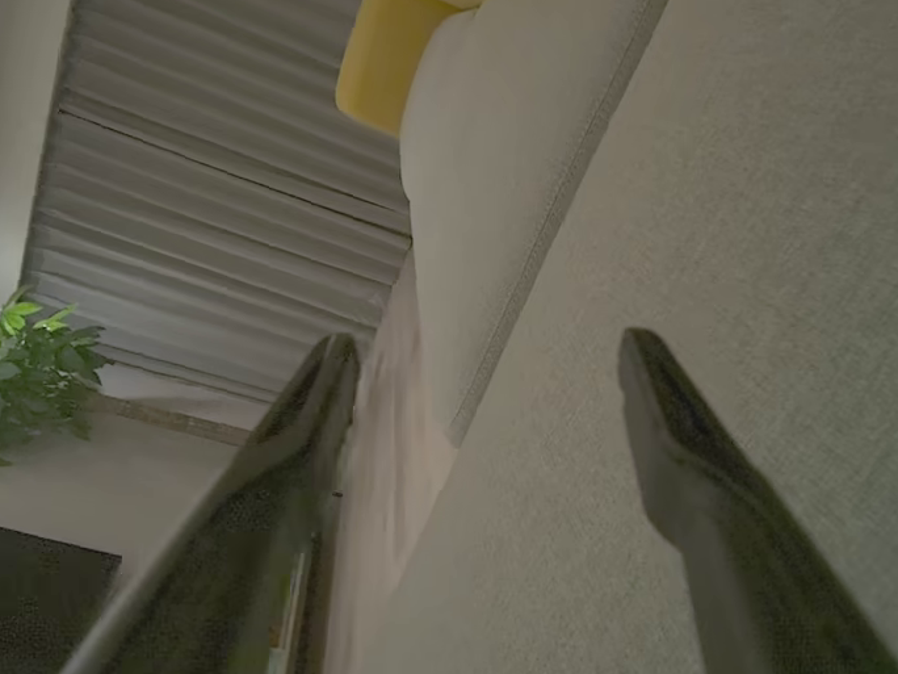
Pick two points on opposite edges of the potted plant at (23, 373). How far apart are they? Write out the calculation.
Actual size ≈ 63.6 cm
Opposite edges: (2, 308), (44, 434)
Apparent size = √((44 − 2)² + (434 − 308)²) = 133 px
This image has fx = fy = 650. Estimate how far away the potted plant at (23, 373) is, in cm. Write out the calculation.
Distance = focal length × actual size / apparent size = 650 × 63.6 / 133 = 310.8 cm
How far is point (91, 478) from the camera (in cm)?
308.0
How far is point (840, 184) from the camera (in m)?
0.192
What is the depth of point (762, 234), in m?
0.217
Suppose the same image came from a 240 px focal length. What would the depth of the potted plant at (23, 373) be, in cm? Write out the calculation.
Distance = focal length × actual size / apparent size = 240 × 63.6 / 133 = 114.8 cm
